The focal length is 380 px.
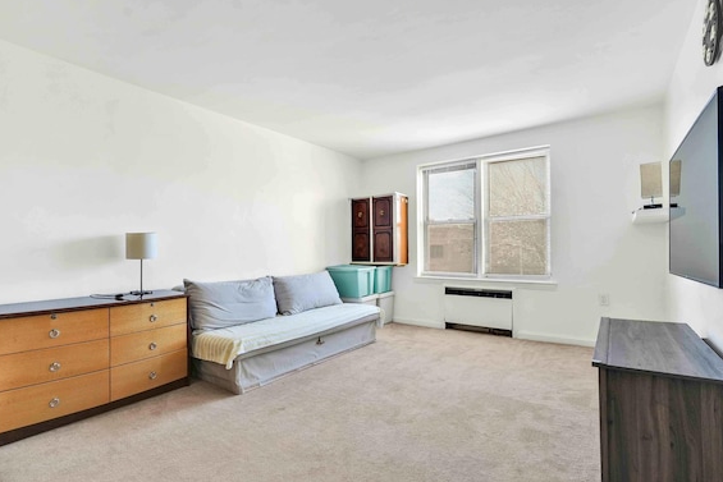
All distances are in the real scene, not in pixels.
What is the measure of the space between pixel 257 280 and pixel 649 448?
11.1 ft

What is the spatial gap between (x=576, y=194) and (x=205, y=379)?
14.2 ft

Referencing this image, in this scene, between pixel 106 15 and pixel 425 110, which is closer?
pixel 106 15

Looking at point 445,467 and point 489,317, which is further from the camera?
point 489,317

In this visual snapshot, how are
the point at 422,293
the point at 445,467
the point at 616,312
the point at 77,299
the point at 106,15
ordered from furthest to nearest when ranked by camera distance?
1. the point at 422,293
2. the point at 616,312
3. the point at 77,299
4. the point at 106,15
5. the point at 445,467

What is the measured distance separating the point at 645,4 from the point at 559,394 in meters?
2.66

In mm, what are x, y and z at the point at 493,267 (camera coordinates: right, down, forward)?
(1737, 362, 4995)

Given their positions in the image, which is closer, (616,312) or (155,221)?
(155,221)

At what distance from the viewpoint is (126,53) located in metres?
2.74

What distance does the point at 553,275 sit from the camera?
4.49 m

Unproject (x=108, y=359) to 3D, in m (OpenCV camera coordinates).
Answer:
(-1.79, 0.84, 2.61)

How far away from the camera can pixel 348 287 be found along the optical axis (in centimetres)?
508

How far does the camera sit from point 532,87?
11.3 feet

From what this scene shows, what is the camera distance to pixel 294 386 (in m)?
3.10

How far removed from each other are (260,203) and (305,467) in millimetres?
3112

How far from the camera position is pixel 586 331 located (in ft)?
14.0

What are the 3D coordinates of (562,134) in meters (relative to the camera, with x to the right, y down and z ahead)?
(2.33, -1.22, 4.45)

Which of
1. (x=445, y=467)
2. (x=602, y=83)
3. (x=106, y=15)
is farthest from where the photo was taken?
(x=602, y=83)

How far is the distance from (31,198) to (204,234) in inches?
54.6

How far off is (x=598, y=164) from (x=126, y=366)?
4922mm

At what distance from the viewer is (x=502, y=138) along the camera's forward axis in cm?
485

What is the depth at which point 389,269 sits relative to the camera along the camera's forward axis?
5711 millimetres

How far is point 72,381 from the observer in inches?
95.3
